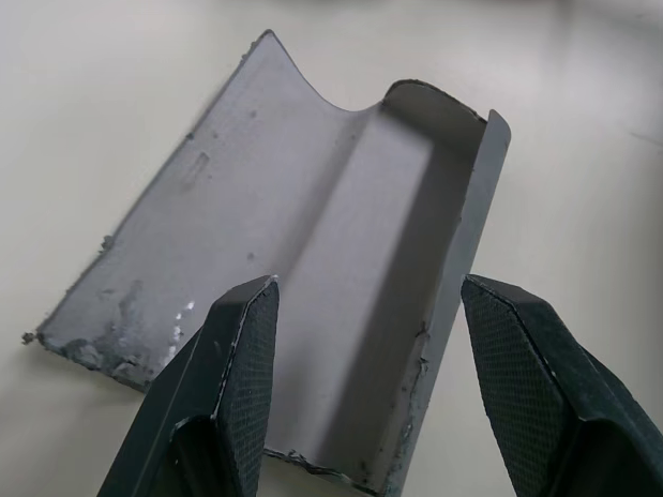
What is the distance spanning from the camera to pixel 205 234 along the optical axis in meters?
0.17

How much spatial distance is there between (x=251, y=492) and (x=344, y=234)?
0.361 ft

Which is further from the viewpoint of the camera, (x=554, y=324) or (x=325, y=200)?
(x=325, y=200)

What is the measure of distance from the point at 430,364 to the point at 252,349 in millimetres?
63

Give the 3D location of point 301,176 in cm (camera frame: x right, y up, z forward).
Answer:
(-1.3, 3.1, 18.1)

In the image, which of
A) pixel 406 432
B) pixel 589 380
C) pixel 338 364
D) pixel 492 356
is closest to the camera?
pixel 589 380

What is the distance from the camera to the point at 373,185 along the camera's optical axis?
0.18 meters

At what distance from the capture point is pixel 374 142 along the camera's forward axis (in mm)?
189

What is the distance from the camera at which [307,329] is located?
156 millimetres

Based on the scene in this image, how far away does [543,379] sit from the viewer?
0.06 metres

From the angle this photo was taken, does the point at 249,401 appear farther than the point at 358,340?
No

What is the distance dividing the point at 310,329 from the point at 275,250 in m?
0.03

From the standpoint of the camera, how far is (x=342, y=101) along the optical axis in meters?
0.21

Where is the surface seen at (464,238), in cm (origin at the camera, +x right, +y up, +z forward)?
(4.7, 0.4, 14.8)

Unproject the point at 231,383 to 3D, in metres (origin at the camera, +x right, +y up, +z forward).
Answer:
(-0.015, -0.021, 0.064)

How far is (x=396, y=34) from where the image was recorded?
238mm

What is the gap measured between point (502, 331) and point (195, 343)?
5.5 centimetres

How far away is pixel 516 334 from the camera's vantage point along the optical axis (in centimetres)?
7.2

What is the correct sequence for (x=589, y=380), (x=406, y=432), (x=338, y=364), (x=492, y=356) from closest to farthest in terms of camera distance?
(x=589, y=380), (x=492, y=356), (x=406, y=432), (x=338, y=364)

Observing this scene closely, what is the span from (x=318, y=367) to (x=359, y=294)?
0.03m

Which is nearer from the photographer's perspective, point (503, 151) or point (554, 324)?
point (554, 324)

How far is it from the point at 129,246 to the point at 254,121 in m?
0.08

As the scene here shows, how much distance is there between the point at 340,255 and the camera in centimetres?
16.4
